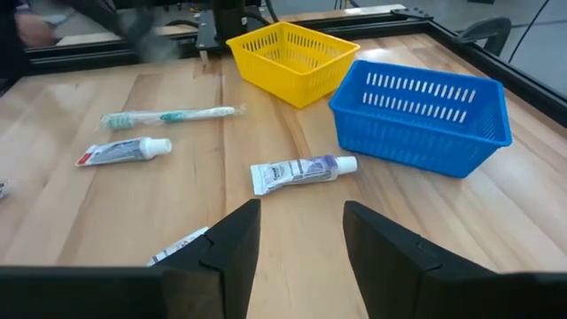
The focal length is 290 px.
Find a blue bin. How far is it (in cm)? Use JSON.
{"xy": [423, 136], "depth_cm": 25.4}
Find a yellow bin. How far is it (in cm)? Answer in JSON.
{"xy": [294, 60], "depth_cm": 45.5}
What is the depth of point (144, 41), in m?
0.472
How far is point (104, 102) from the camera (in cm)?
40.2
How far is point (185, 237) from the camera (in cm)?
24.0
